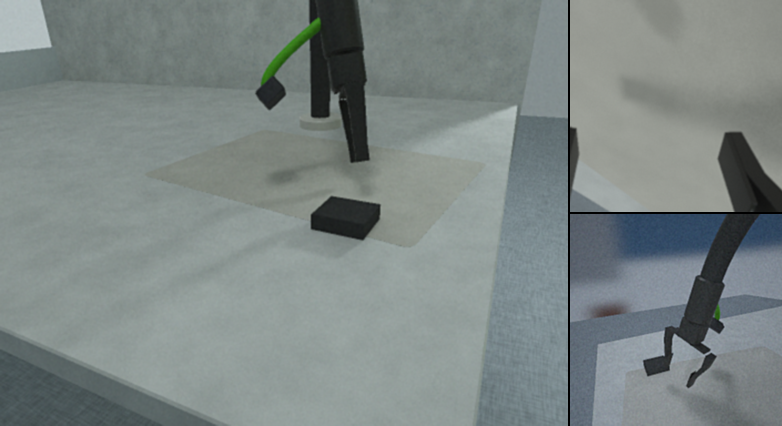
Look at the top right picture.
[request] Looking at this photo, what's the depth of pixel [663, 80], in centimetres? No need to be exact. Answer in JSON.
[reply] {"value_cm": 16}
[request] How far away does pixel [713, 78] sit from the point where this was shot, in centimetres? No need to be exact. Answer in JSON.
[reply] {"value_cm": 15}
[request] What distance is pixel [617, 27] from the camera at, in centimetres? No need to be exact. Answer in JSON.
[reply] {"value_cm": 14}
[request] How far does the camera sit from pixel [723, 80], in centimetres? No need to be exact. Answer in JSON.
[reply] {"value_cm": 15}
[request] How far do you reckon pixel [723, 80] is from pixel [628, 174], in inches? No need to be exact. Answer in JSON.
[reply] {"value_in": 5}
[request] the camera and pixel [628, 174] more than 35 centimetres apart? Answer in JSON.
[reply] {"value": false}
